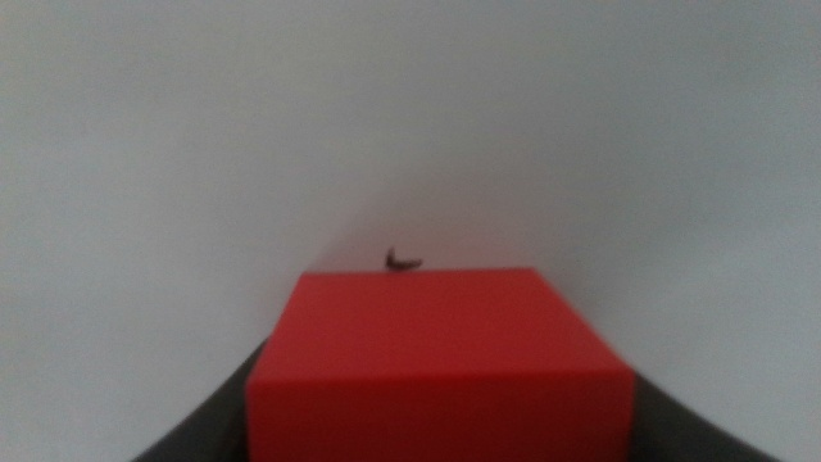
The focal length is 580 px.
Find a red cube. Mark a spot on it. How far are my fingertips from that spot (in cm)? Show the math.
Where the fingertips would meet: at (435, 373), depth ~ 11.9 cm
Red cube: at (429, 366), depth ~ 8.6 cm
Forward = object depth - fingertip depth = 8.6 - 11.9 = -3.3 cm
Right of the fingertips ~ -0.2 cm
Down from the fingertips ~ -0.9 cm
Distance = sqrt(forward**2 + right**2 + down**2) = sqrt((-3.3)**2 + (-0.2)**2 + (-0.9)**2) = 3.4 cm
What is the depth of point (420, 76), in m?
0.123
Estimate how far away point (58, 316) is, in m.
0.127
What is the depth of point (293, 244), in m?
0.128
